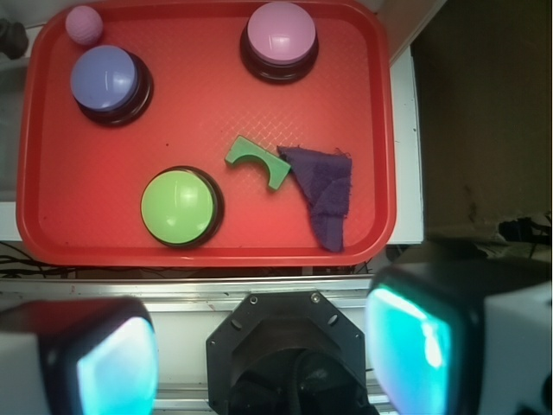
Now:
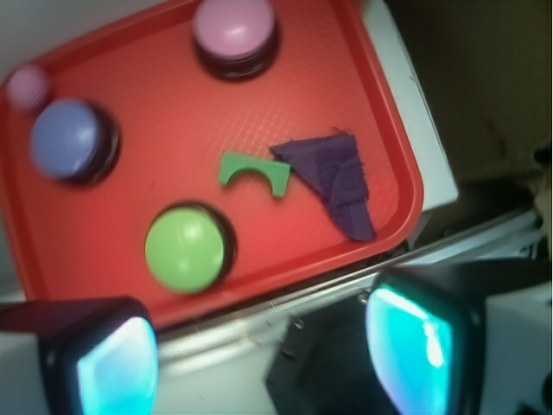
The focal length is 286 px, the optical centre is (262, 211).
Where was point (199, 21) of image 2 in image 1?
[252, 21]
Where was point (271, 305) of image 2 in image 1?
[232, 280]
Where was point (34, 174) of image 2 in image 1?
[63, 100]
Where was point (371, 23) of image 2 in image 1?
[394, 73]
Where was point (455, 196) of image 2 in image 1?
[420, 241]
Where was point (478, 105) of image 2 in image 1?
[463, 169]
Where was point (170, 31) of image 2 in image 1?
[225, 20]
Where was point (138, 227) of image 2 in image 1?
[141, 177]
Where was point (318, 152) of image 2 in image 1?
[317, 164]
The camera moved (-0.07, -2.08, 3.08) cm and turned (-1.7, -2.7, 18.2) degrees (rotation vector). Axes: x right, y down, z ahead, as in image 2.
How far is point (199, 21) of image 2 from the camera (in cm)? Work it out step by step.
Same point in image 1: (252, 21)
Lens distortion: too large to triangulate
Depth by eye: about 24.9 cm
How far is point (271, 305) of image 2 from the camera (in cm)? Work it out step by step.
Same point in image 1: (232, 280)
Lens distortion: small
Without the rotation = (232, 280) rotated by (1.7, 2.7, -18.2) degrees = (267, 275)
Shift in y = 275 - 305 = -30 px
Pixels from centre = 275 - 211 = 64 px
Depth = (focal length * move down - pixels from centre * move ahead) / shift = (286 * (-2.08) - 64 * 3.08) / (-30) = (-594.88 - 197.12) / (-30) = -792 / (-30) = 26.4 cm
